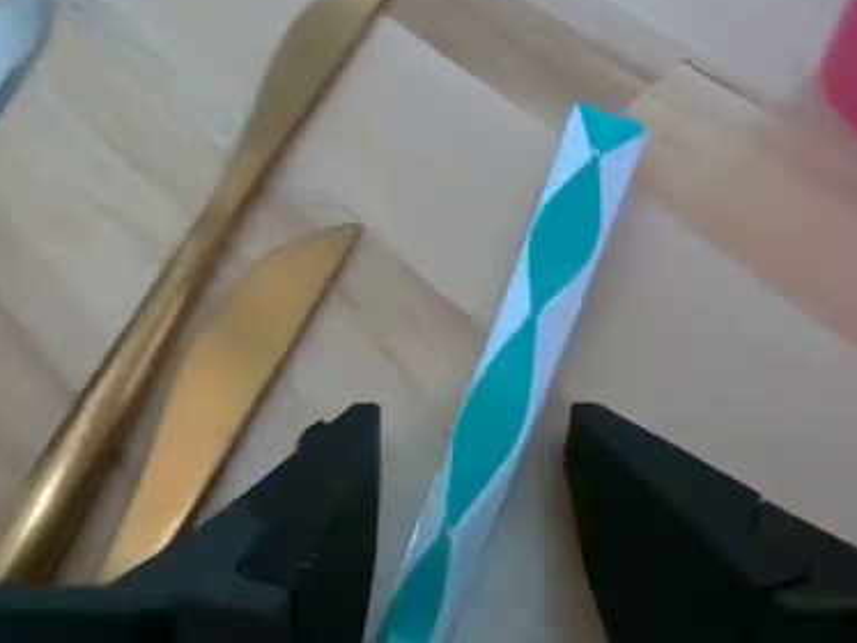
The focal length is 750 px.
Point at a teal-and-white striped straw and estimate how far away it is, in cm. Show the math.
Position in the image: (524, 352)
Endpoints: (462, 406), (528, 431)
Size in pixels = √((528 − 462)² + (431 − 406)²) = 71 px
True size ≈ 1.1 cm
Distance = focal length × true size ÷ size in pixels = 750 × 1.1 ÷ 71 = 11.6 cm
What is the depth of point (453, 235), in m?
0.14
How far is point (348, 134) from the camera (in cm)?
14.6
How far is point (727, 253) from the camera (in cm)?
13.7
